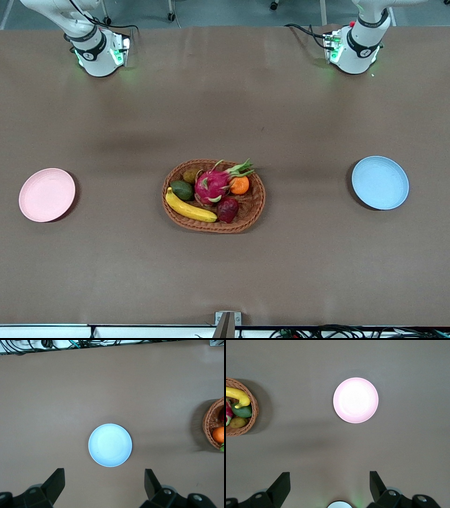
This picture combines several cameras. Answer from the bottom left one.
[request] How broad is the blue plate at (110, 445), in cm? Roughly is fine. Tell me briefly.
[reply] My estimate is 20 centimeters.
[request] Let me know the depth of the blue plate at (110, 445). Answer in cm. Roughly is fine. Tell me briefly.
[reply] The depth is 63 centimeters.
